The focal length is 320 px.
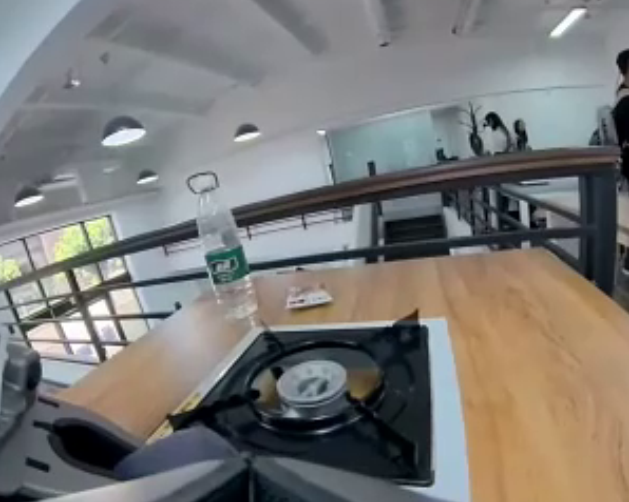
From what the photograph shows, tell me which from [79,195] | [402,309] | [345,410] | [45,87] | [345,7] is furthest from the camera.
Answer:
[79,195]

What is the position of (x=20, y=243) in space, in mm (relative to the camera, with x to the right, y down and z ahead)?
(-5011, -300, 4121)

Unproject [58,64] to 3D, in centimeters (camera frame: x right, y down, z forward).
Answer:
(-137.3, -112.1, 134.5)

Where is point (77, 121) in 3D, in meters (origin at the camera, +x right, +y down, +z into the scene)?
(-3.388, -2.055, 3.822)

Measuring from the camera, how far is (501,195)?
2255 mm

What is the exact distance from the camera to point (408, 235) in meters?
5.30

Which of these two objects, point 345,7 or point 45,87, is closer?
point 45,87

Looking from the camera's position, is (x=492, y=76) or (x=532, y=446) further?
(x=492, y=76)

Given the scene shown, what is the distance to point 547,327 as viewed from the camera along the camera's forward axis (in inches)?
16.96

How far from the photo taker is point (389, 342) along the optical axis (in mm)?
325

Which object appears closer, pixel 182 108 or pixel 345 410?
pixel 345 410

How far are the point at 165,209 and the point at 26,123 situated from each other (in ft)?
11.49

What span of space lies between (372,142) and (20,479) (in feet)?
20.52

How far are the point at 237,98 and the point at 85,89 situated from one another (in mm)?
2855

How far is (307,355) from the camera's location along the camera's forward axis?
0.33m

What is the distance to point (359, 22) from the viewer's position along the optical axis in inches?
173.55

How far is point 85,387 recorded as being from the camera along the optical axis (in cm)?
47.3

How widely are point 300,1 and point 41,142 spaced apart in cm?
421.2

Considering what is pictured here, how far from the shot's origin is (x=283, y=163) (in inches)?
237.79

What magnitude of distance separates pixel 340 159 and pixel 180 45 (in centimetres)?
338.7

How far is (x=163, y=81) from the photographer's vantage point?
4.17 metres

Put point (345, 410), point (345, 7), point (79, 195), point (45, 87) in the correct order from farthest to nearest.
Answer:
point (79, 195), point (345, 7), point (45, 87), point (345, 410)

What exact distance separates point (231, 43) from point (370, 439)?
5027 mm
